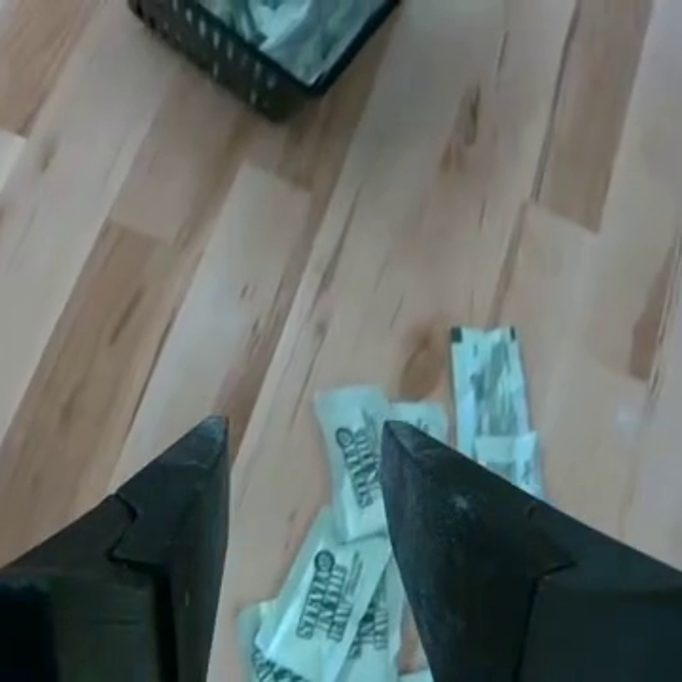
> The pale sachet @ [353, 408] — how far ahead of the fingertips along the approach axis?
Looks like 5 inches.
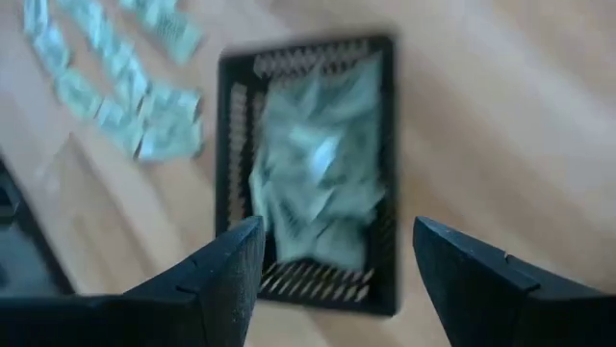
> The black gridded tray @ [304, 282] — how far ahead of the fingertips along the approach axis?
Looks like 3 inches.
